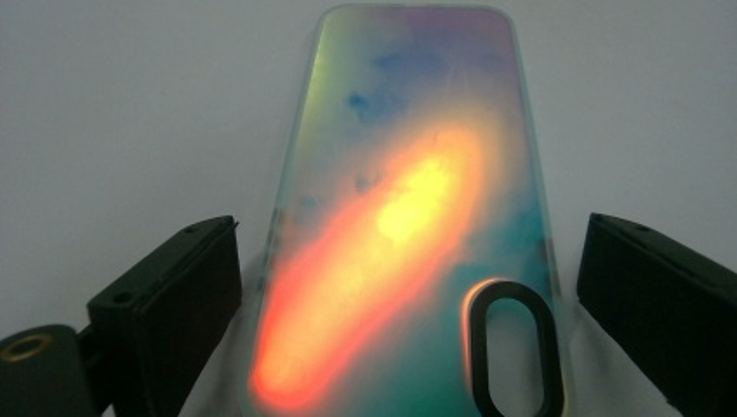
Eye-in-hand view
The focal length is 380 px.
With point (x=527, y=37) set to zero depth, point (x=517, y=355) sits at -2 inches.
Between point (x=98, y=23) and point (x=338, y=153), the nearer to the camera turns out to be point (x=338, y=153).
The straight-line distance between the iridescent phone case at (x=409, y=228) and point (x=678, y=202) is 3 inches.
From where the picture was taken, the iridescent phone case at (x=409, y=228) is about 4 inches away.
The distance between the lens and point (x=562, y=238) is 4 inches.
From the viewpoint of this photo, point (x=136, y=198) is 5 inches away.
